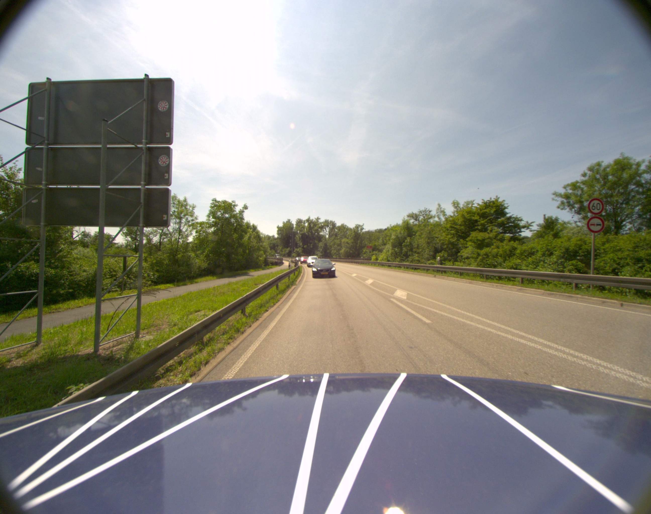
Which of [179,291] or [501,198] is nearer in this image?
[179,291]

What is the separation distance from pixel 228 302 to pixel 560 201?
42458mm

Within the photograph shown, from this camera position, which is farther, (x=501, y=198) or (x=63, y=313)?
(x=501, y=198)

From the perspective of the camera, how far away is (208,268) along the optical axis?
18.6 meters

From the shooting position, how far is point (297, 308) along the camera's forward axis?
759cm

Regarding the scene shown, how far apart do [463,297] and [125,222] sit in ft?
33.8

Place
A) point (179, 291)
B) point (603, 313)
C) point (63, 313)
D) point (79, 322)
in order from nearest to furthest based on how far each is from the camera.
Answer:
point (603, 313) → point (79, 322) → point (63, 313) → point (179, 291)

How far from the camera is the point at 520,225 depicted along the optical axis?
1913cm

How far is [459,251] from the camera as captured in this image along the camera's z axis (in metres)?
20.6

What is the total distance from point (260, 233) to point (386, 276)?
16694 millimetres

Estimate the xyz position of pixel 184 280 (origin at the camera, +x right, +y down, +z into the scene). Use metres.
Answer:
(-10.18, 1.54, 16.37)

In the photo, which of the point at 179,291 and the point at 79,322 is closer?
the point at 79,322

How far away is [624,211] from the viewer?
78.9 ft

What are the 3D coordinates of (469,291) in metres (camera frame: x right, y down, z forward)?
(6.14, 1.38, 9.87)

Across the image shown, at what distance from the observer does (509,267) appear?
12.9 m

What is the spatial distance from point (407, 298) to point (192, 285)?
42.5 ft

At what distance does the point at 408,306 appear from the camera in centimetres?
752

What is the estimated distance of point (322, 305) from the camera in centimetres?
788

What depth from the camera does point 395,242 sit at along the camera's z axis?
28.5m

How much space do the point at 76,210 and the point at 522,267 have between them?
686 inches

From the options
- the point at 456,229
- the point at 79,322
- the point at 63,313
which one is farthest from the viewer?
the point at 456,229

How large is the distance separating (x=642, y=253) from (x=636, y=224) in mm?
25737

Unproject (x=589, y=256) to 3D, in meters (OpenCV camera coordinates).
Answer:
(11.72, -0.13, 10.22)
